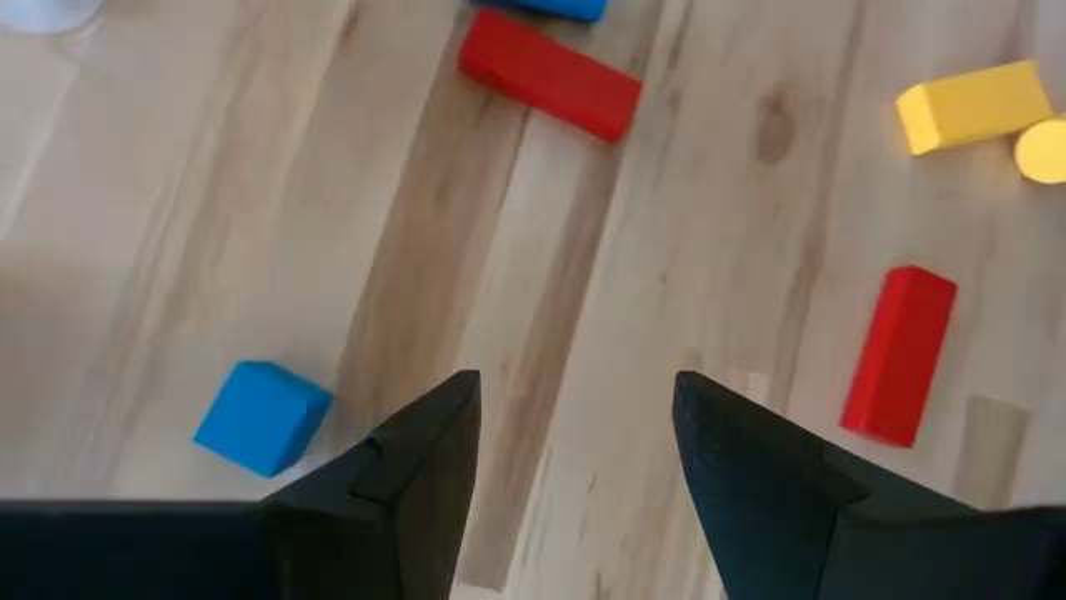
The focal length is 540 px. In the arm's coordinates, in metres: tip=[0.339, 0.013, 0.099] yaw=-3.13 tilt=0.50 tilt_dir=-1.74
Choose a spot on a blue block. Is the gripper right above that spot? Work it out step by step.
Blue block: pixel (260, 424)
Going straight down, the gripper lands at: (534, 389)
Error right in the image ≈ -0.097 m
Error up in the image ≈ -0.011 m
Image right, in the arm's axes = (cos(yaw), sin(yaw)) = (cos(-3.13), sin(-3.13)) = (-1.000, -0.012)
Image up, in the arm's axes = (-sin(yaw), cos(yaw)) = (0.012, -1.000)
Move = error right · image right + error up · image up = -0.097 · (-1.000, -0.012) + (-0.011) · (0.012, -1.000) = (0.097, 0.012) m
Goal = tip + move = (0.339, 0.013) + (0.097, 0.012) = (0.436, 0.025) m
Length of the move = √(0.097² + 0.012²) = 0.098 m
Lined up (within 0.02 m)? 0.098 ≥ 0.02, so no
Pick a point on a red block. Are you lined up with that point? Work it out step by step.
Red block: pixel (512, 59)
Going straight down, the gripper lands at: (534, 389)
Error right in the image ≈ -0.011 m
Error up in the image ≈ 0.136 m
Image right, in the arm's axes = (cos(yaw), sin(yaw)) = (cos(-3.13), sin(-3.13)) = (-1.000, -0.012)
Image up, in the arm's axes = (-sin(yaw), cos(yaw)) = (0.012, -1.000)
Move = error right · image right + error up · image up = -0.011 · (-1.000, -0.012) + 0.136 · (0.012, -1.000) = (0.013, -0.136) m
Goal = tip + move = (0.339, 0.013) + (0.013, -0.136) = (0.352, -0.123) m
Length of the move = √(0.013² + (-0.136)²) = 0.137 m
Lined up (within 0.02 m)? 0.137 ≥ 0.02, so no
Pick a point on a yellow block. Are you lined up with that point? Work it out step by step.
Yellow block: pixel (971, 107)
Going straight down, the gripper lands at: (534, 389)
Error right in the image ≈ 0.199 m
Error up in the image ≈ 0.128 m
Image right, in the arm's axes = (cos(yaw), sin(yaw)) = (cos(-3.13), sin(-3.13)) = (-1.000, -0.012)
Image up, in the arm's axes = (-sin(yaw), cos(yaw)) = (0.012, -1.000)
Move = error right · image right + error up · image up = 0.199 · (-1.000, -0.012) + 0.128 · (0.012, -1.000) = (-0.197, -0.130) m
Goal = tip + move = (0.339, 0.013) + (-0.197, -0.130) = (0.142, -0.117) m
Length of the move = √((-0.197)² + (-0.130)²) = 0.236 m
Lined up (within 0.02 m)? 0.236 ≥ 0.02, so no
